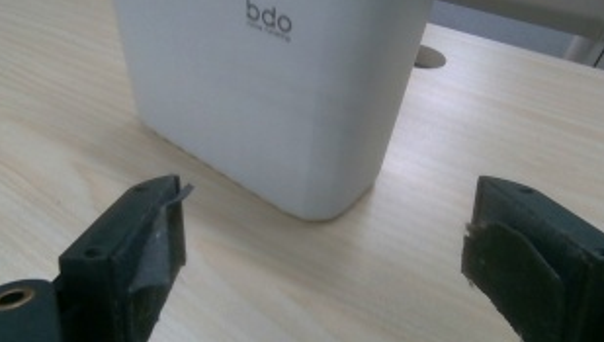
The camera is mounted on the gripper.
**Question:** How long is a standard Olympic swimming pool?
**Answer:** 50 metres

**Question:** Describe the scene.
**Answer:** A smooth, pale container with rounded corners and a dark logo stands on a light wood-grain table. Two dark gripper fingers reach in from the lower left and lower right. Behind the container there is a round, dark spot on the tabletop.

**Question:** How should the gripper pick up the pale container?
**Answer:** Open the fingers wide enough, grip opposite sides evenly, and lift it slowly while keeping it upright.

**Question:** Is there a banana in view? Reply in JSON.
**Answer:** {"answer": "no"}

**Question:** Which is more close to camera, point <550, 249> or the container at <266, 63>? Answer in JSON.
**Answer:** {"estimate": "point <550, 249>"}

